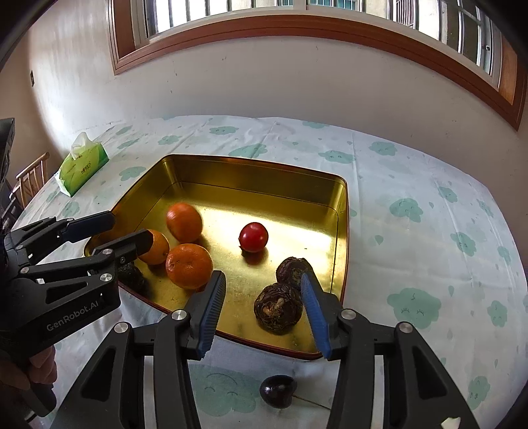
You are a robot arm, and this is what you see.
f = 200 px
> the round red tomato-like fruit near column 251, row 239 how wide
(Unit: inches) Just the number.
1.1
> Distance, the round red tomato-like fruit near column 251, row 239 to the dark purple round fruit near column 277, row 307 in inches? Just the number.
2.9
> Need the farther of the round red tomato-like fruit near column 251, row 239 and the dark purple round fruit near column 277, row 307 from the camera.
round red tomato-like fruit
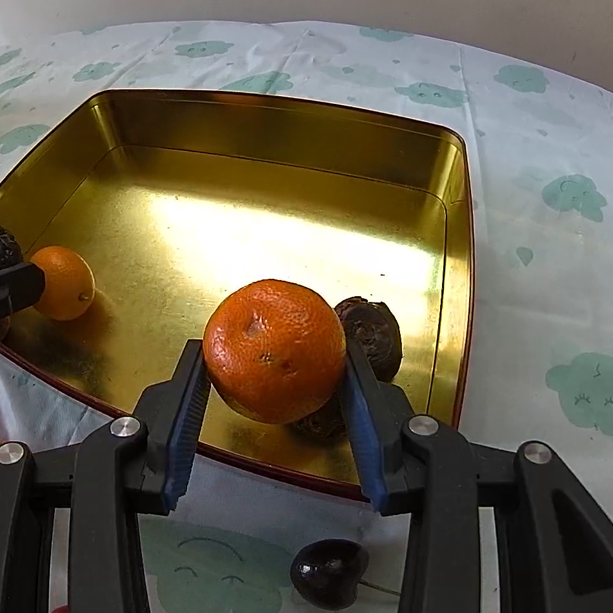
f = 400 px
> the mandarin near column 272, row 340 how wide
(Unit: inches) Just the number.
1.5
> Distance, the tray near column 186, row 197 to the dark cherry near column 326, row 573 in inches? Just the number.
8.2
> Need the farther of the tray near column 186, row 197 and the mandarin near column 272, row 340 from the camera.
tray
